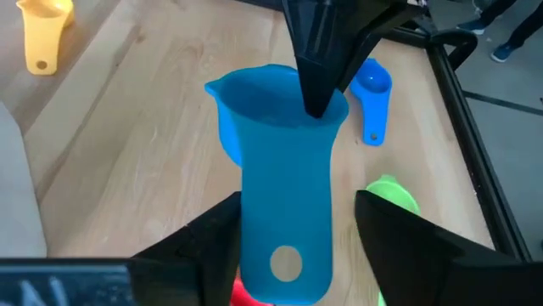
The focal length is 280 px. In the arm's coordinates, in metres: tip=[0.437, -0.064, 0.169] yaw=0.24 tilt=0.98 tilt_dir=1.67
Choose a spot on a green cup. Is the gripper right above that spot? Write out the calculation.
Green cup: at (385, 187)
Where the gripper would land: (299, 201)
Gap right in the picture ≈ 0.145 m
Gap up in the picture ≈ 0.097 m
Picture right, in the arm's axes = (cos(yaw), sin(yaw)) = (cos(0.24), sin(0.24)) = (0.971, 0.238)
Picture up, in the arm's axes = (-sin(yaw), cos(yaw)) = (-0.238, 0.971)
Move = gap right × picture right + gap up × picture up = 0.145 × (0.971, 0.238) + 0.097 × (-0.238, 0.971) = (0.118, 0.129) m
Target = tip + move = (0.437, -0.064) + (0.118, 0.129) = (0.555, 0.065) m
Length of the move = √(0.118² + 0.129²) = 0.175 m
Lined up (within 0.02 m)? 0.175 ≥ 0.02, so no
